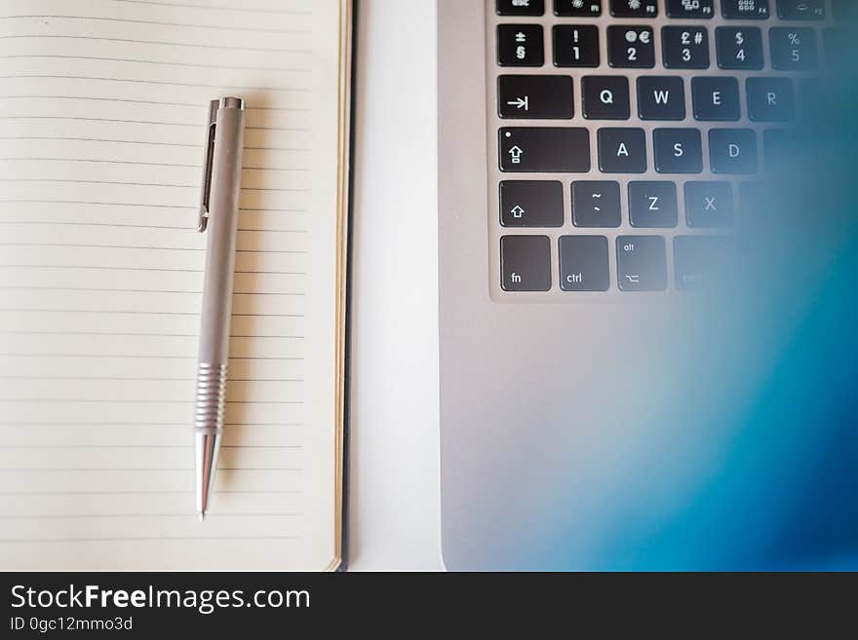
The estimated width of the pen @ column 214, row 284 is 0.4 inches.
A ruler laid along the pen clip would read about 1.8 inches.
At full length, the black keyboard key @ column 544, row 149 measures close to 1.2 inches.
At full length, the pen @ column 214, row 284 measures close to 5.5 inches.
